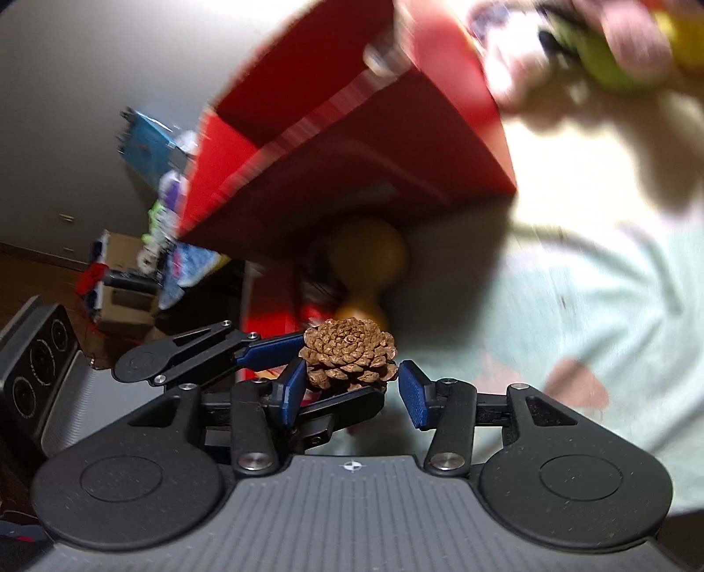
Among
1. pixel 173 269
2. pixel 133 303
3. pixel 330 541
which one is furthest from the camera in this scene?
pixel 133 303

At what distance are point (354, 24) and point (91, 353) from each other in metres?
2.477

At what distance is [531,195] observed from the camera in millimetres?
187

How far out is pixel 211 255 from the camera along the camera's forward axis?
0.611 meters

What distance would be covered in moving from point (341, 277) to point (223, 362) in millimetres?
103

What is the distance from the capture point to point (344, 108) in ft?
0.439

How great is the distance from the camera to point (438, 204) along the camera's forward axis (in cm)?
22.1

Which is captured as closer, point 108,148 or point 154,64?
point 154,64

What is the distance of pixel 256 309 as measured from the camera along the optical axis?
313mm

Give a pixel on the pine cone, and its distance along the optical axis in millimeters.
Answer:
[348,355], 156 millimeters

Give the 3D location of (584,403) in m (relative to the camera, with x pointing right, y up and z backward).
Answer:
(0.129, -0.066, -0.142)

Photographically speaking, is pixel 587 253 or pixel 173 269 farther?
pixel 173 269

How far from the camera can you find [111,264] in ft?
3.316

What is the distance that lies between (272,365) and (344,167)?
0.402ft

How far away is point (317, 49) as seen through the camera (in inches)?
10.61

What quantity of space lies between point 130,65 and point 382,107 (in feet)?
2.854

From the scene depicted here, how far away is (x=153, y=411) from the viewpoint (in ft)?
0.225

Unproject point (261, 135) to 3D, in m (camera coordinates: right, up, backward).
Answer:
(-0.123, 0.199, -0.393)
